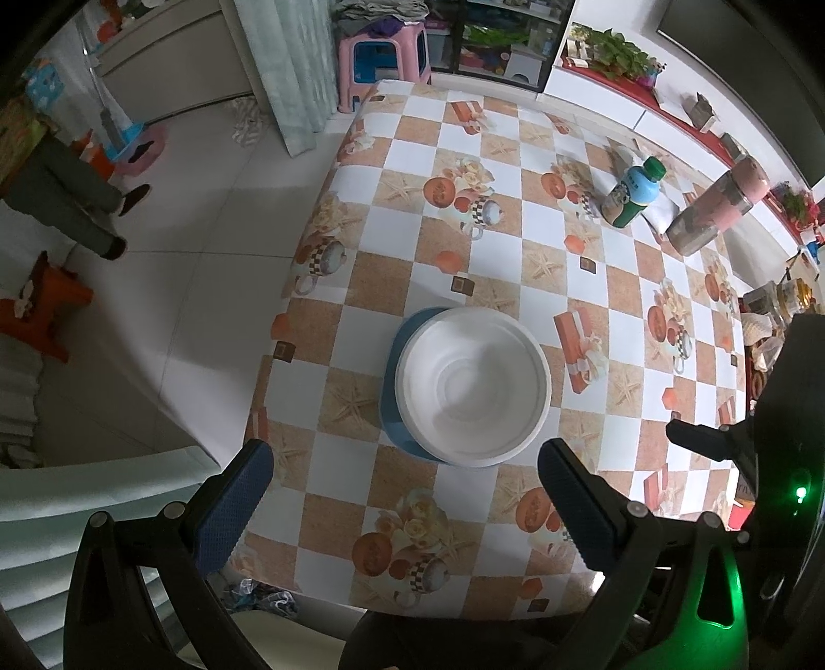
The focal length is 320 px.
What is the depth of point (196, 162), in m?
1.061
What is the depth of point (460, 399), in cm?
28.9
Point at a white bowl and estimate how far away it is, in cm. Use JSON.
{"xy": [472, 387], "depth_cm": 29.2}
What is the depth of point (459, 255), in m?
0.345
